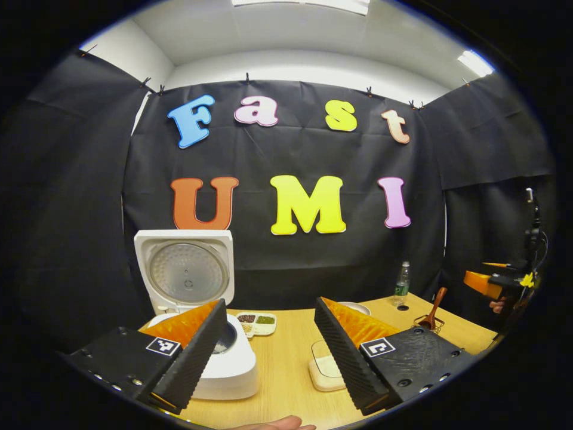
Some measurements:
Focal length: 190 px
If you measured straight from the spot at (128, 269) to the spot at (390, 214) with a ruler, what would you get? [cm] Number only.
124.0
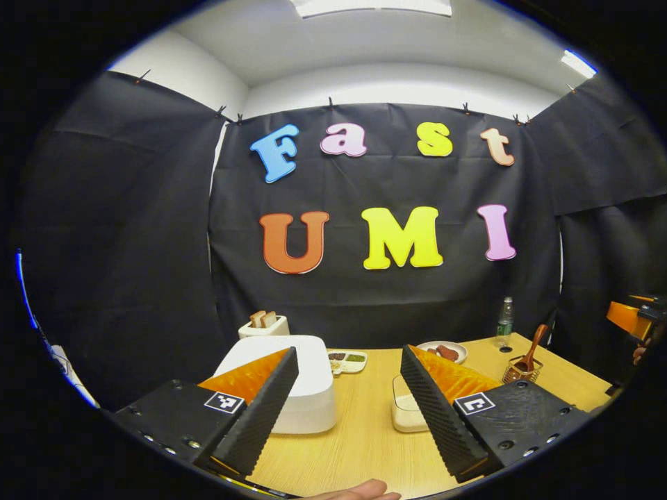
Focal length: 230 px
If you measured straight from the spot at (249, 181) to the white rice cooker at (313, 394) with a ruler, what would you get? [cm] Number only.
98.5
